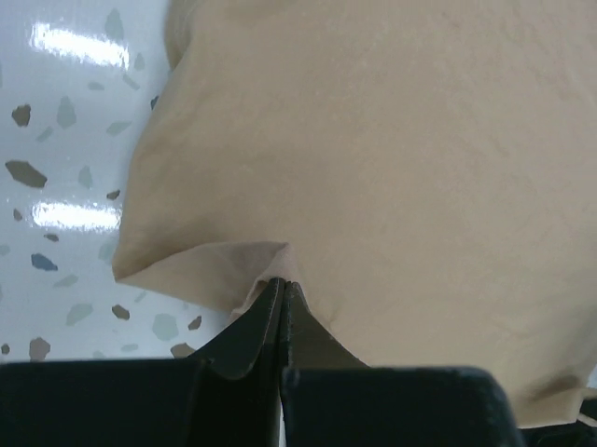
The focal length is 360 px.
**I'd like the distance from the camera to the surface at [142, 187].**
Roughly 23.1 cm.

**Which is more close to camera, the surface at [2, 266] or the surface at [516, 381]?**
The surface at [2, 266].

**Of the surface at [541, 139] and the surface at [368, 164], which sits deeper in the scene?**
The surface at [541, 139].

